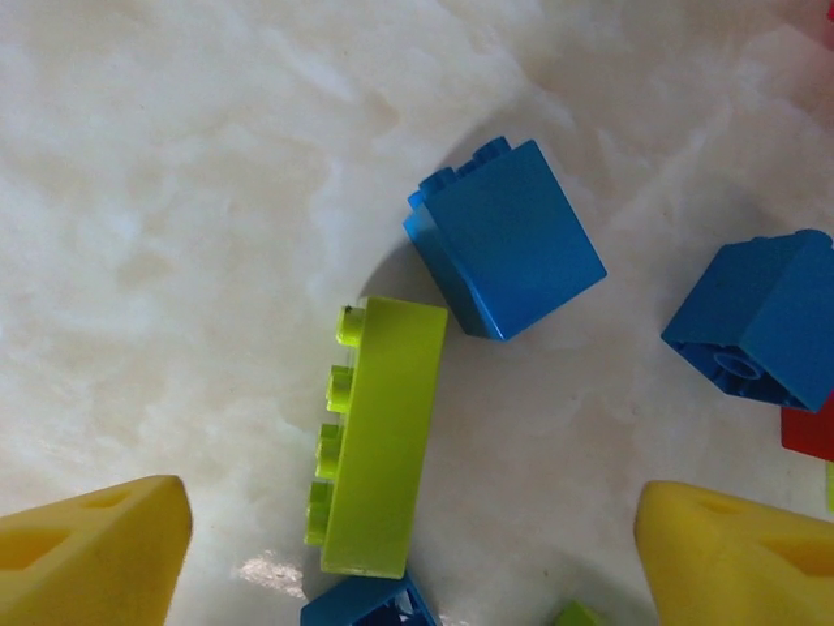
claw tip to the lime green lego at x=378, y=437 distance (centimeters): 2.5
